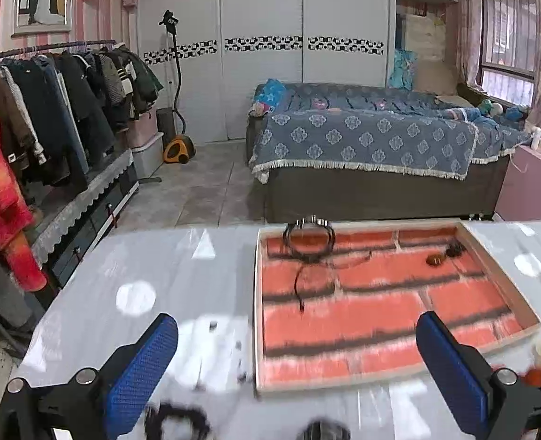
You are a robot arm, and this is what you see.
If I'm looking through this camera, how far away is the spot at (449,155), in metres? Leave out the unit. 1.479
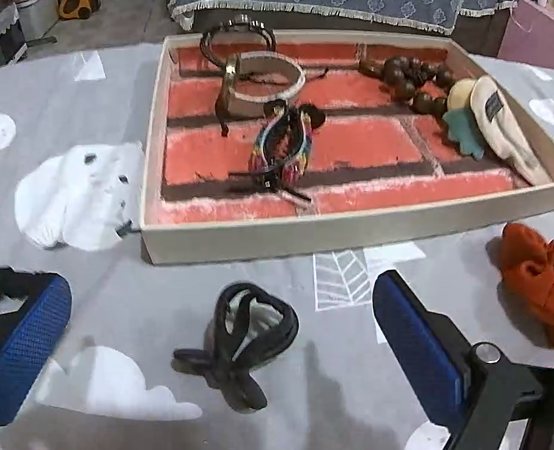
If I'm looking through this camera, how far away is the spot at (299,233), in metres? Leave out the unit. 0.195
